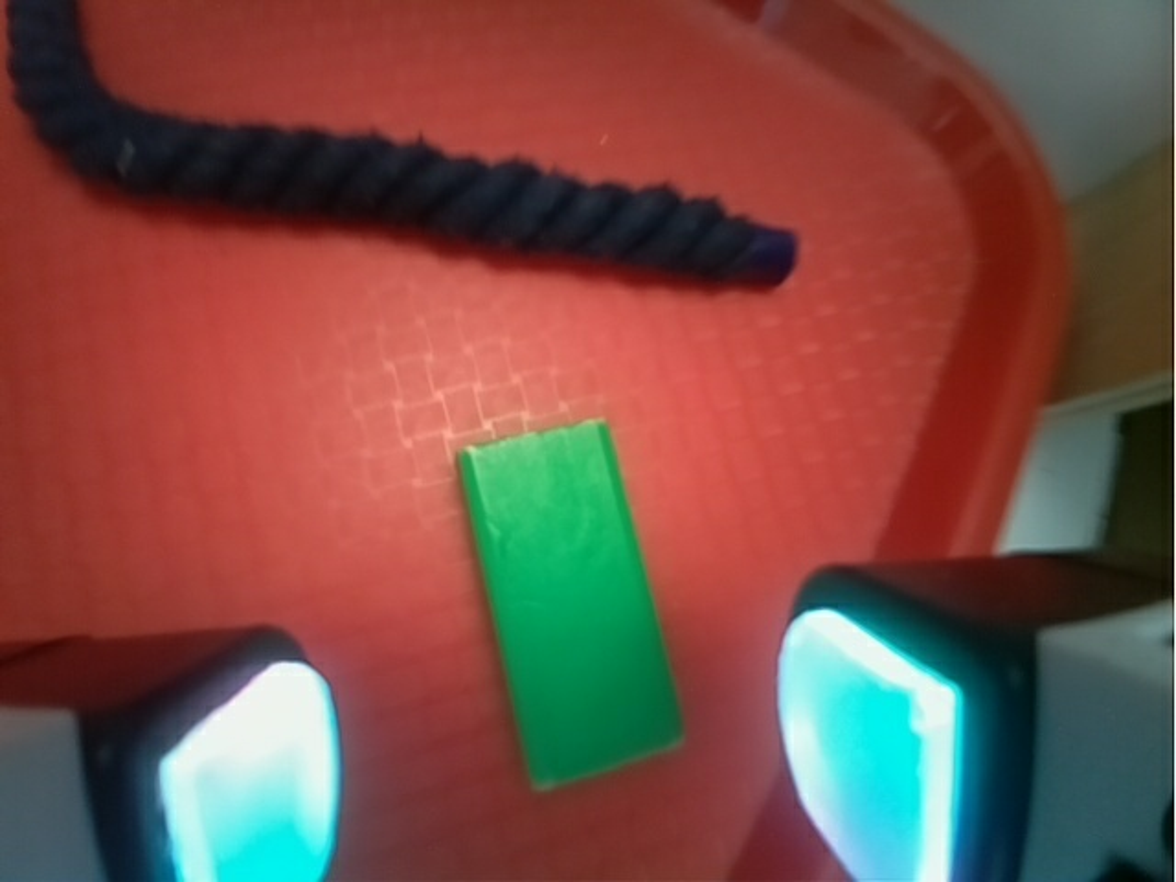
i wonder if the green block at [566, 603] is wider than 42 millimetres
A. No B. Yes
A.
